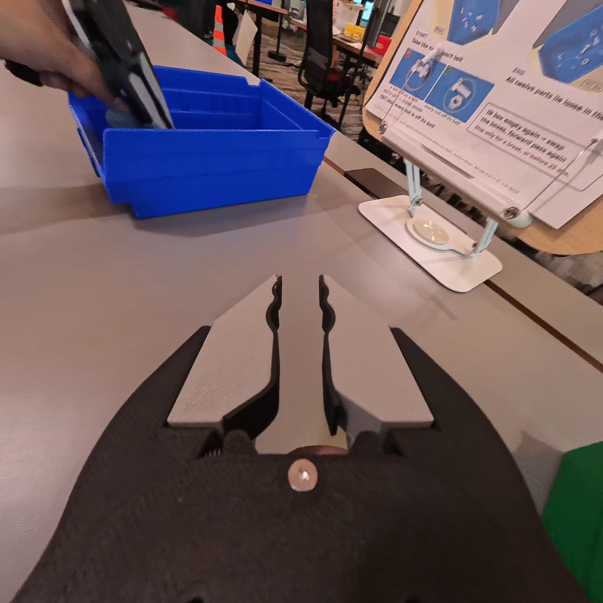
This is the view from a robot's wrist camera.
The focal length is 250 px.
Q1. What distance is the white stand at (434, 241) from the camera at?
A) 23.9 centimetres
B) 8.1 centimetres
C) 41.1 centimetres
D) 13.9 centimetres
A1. C) 41.1 centimetres

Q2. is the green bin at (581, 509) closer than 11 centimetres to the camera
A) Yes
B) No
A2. B) No

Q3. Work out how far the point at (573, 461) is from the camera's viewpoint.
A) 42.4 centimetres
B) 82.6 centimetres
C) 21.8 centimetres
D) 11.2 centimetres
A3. C) 21.8 centimetres

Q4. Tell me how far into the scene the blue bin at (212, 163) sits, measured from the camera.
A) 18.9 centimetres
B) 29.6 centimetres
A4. B) 29.6 centimetres

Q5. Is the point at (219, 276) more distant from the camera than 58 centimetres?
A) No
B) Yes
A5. A) No

